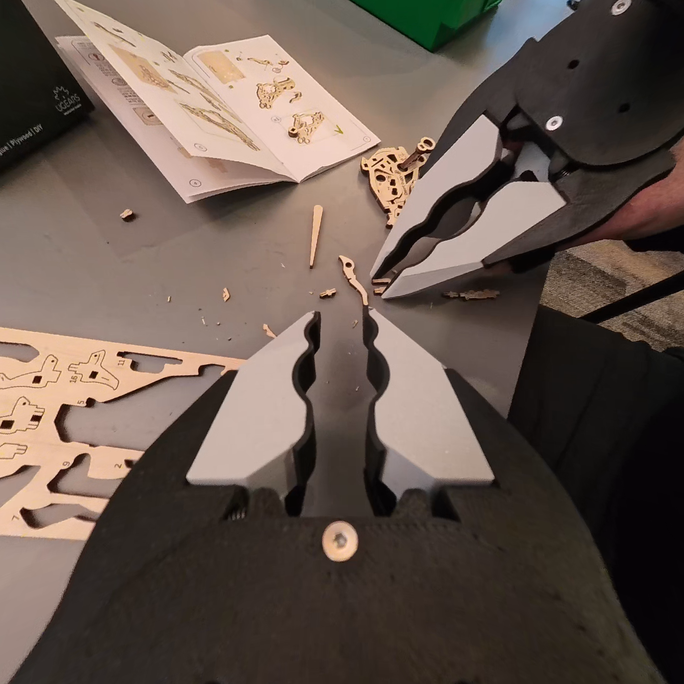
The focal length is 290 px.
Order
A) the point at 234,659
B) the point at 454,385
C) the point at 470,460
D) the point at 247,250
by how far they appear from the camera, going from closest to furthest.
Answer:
the point at 234,659 < the point at 470,460 < the point at 454,385 < the point at 247,250

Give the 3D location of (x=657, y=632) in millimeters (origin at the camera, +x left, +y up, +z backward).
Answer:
(-158, -145, -144)

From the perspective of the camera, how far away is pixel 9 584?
12.0cm

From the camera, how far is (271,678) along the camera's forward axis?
3.6 cm

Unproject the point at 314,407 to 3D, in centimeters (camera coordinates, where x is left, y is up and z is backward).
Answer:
(1.6, -3.8, -16.6)

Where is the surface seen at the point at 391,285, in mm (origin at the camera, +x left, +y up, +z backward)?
(-31, 36, -183)

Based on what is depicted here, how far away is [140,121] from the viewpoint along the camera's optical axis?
18.3 cm

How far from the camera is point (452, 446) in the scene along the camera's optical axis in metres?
0.069

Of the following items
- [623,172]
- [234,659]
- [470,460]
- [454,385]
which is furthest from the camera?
[623,172]

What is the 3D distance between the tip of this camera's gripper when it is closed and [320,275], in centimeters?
5.6

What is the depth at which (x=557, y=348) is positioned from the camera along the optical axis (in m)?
0.246

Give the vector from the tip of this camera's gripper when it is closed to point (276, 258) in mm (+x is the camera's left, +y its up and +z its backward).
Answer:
(45, 41, -44)

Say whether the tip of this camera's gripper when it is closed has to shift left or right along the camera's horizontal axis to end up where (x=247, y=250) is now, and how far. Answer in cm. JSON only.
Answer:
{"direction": "left", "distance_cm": 6.4}

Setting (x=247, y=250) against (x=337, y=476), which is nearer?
(x=337, y=476)

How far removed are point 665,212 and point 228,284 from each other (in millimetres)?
242

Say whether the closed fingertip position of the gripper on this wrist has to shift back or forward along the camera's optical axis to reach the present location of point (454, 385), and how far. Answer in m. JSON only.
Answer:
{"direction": "back", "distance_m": 0.064}

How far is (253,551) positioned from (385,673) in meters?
0.024

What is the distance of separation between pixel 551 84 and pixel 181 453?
20.2 centimetres

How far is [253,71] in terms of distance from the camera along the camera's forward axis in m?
0.253

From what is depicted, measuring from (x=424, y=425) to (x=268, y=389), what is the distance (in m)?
0.045

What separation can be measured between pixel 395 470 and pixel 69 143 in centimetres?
29.5

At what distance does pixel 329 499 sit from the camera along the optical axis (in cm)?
15.1

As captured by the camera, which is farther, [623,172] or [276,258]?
[276,258]

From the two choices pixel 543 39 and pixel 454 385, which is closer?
pixel 454 385

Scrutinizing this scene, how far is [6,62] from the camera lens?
163mm

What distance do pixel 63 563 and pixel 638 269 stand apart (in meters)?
1.864

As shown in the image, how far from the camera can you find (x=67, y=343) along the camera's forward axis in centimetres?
15.3
